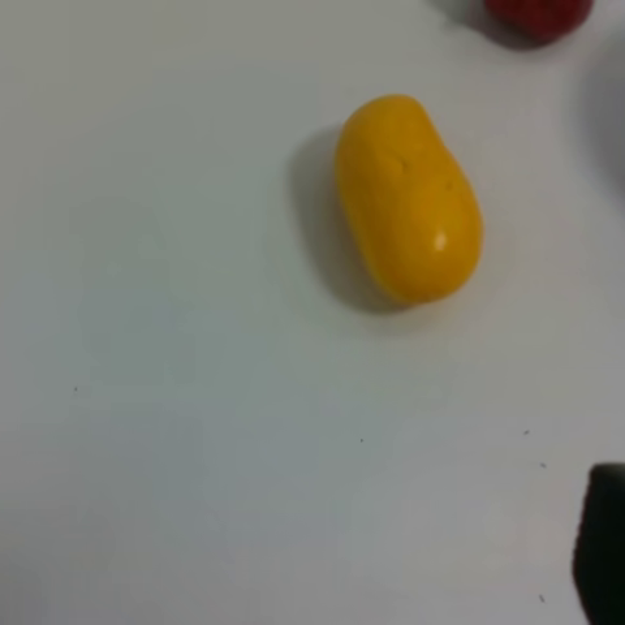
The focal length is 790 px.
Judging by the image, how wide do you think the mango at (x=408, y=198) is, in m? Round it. 0.06 metres
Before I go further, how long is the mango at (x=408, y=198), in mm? 102 millimetres
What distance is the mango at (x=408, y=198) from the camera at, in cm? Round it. 36 centimetres
